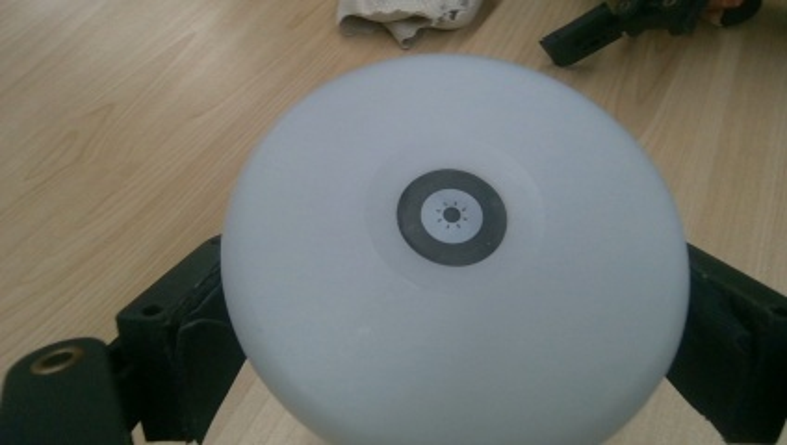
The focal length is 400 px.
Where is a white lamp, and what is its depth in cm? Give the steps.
Location: (455, 251)
Opposite edges: (223, 250), (685, 250)
Apparent size = 685 - 223 = 462 px
Real size: about 7.7 cm
Distance = focal length * real size / apparent size = 400 * 7.7 / 462 = 6.7 cm
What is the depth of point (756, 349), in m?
0.061
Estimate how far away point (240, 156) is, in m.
0.221
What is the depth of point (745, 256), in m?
0.196
